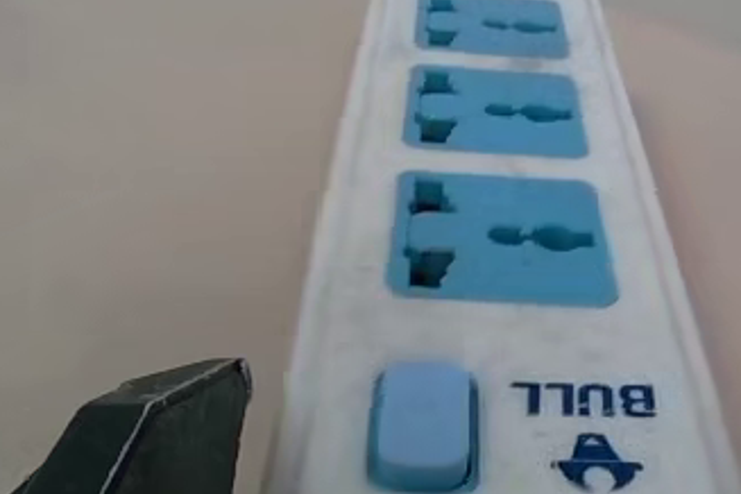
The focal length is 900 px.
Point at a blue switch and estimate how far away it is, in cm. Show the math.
Position in the image: (427, 402)
Edges: (422, 361), (422, 492)
Size in pixels = 492 - 361 = 131 px
Actual size: about 1.6 cm
Depth = focal length * actual size / size in pixels = 900 * 1.6 / 131 = 11.0 cm
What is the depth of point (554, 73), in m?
0.183
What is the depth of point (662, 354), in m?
0.120
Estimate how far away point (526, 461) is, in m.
0.104
